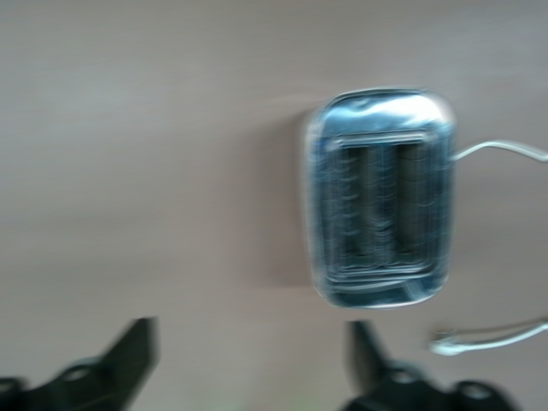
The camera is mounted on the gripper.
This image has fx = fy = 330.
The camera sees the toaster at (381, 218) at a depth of 14.4 inches.
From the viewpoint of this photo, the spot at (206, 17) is 19.1 inches away.
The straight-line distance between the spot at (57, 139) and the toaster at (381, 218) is 20.1 inches.
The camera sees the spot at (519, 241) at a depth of 21.8 inches.
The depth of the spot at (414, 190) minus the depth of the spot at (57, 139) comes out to -5.8 inches.
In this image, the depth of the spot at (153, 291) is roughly 23.2 inches.
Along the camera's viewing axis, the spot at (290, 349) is 24.1 inches out.
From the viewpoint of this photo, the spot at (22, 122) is 20.7 inches away.
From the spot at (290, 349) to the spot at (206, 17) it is 22.6 inches.
